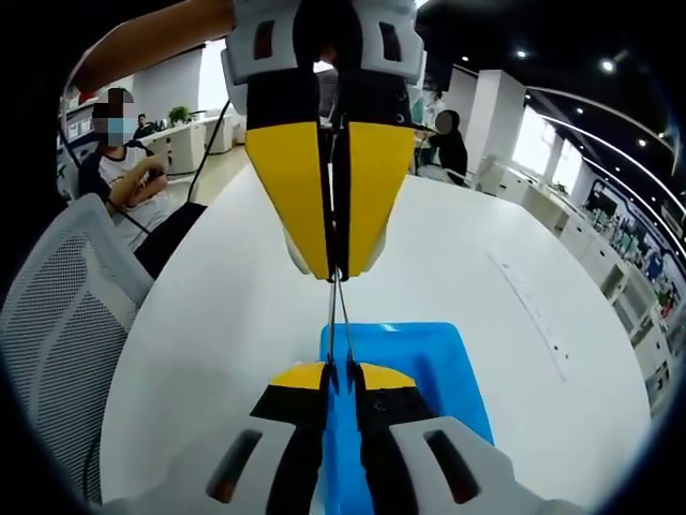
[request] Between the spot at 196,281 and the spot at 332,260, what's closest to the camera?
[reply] spot at 332,260
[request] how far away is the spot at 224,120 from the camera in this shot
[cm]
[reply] 296.5
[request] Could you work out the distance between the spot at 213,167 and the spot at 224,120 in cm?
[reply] 109.5
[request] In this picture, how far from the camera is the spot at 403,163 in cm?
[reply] 6.3
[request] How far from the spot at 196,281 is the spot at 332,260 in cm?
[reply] 25.4
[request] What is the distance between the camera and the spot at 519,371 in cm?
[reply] 19.8
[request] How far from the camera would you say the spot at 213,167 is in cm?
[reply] 274.2
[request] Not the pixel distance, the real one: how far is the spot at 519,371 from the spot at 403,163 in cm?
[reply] 29.5
